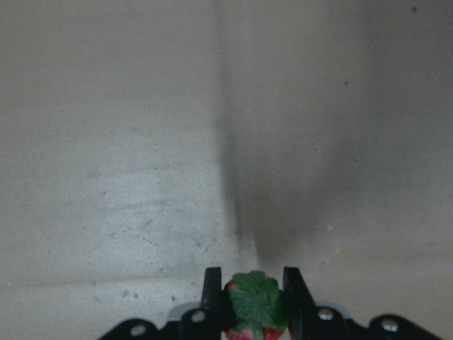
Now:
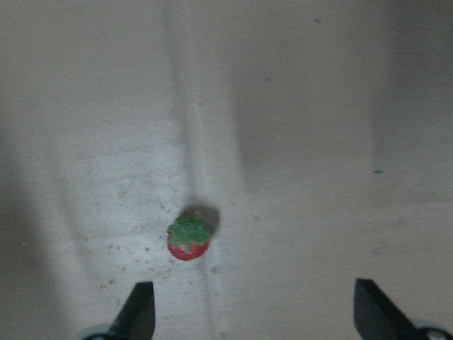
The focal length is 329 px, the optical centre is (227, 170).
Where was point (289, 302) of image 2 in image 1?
out of view
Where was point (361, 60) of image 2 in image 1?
out of view
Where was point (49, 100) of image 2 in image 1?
[56, 97]
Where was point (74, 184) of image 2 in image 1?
[82, 209]
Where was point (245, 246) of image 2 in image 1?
hidden
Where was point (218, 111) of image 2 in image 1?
[280, 121]
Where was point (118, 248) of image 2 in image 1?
[136, 295]
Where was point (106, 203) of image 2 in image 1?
[123, 236]
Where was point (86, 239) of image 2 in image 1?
[93, 282]
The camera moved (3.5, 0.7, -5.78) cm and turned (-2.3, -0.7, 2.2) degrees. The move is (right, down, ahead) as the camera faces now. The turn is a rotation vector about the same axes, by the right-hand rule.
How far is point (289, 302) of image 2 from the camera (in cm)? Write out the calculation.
In image 1: out of view, so can't triangulate
Depth by eye: about 25.5 cm
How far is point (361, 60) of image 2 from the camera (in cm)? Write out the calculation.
In image 1: out of view, so can't triangulate
Depth by eye: about 21.6 cm
